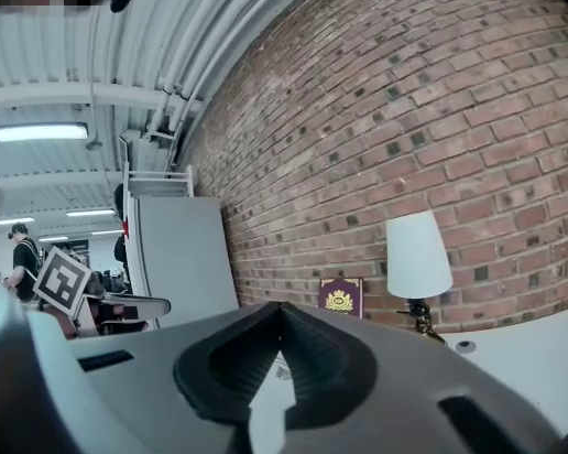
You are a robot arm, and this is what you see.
Question: what depth is the point at 236,73 at
(Unit: centimeters)
Answer: 94.9

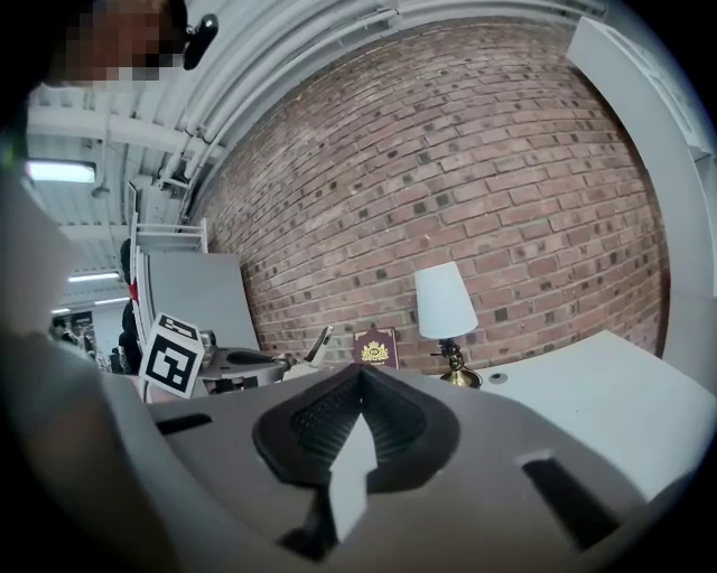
Question: what depth is the point at 303,349 at
(Unit: centimeters)
Answer: 80.5

